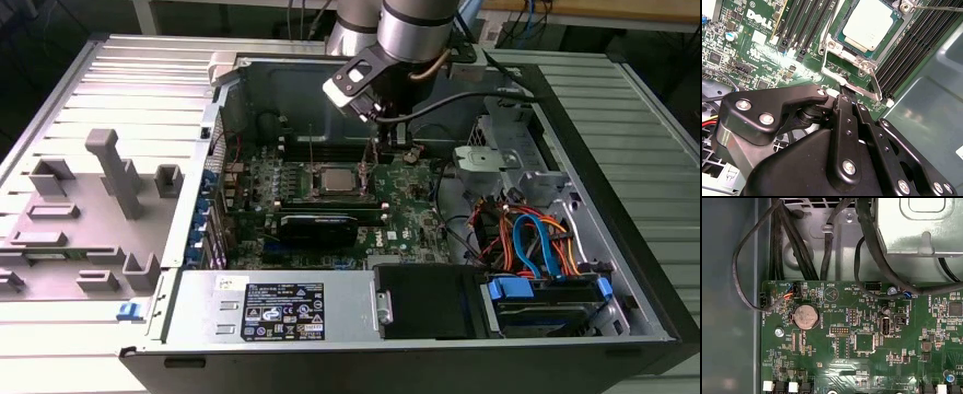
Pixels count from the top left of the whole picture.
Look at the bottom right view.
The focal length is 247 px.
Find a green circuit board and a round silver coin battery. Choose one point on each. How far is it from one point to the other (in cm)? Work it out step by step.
Green circuit board: pixel (901, 352), depth ≈ 20.4 cm
Round silver coin battery: pixel (806, 316), depth ≈ 20.2 cm
Gap in the image plane ≈ 8.4 cm
Depth gap = 20.4 − 20.2 = 0.2 cm
Distance = √(gap in the image plane² + depth gap²) = √(8.4² + 0.2²) = 8.4 cm
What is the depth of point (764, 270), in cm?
21.7
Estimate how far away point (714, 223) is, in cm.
14.9
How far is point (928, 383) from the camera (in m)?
0.203
